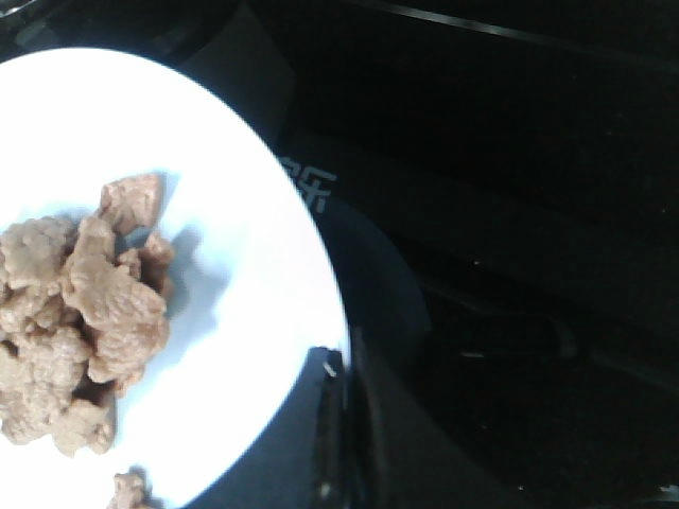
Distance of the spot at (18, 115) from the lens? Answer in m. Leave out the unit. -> 0.145
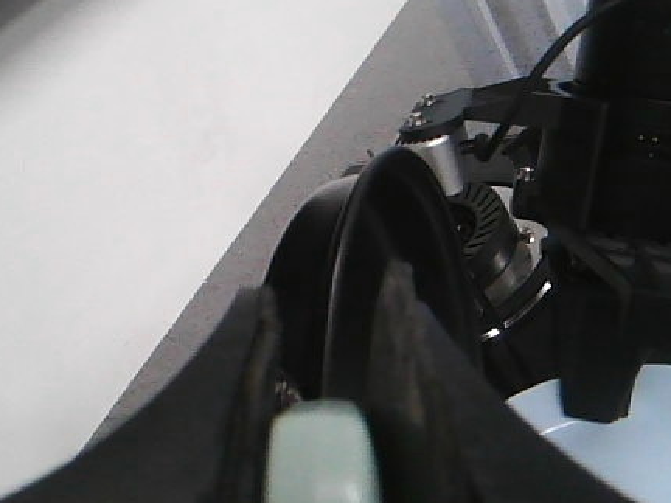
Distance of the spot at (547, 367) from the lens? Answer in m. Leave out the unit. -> 0.446
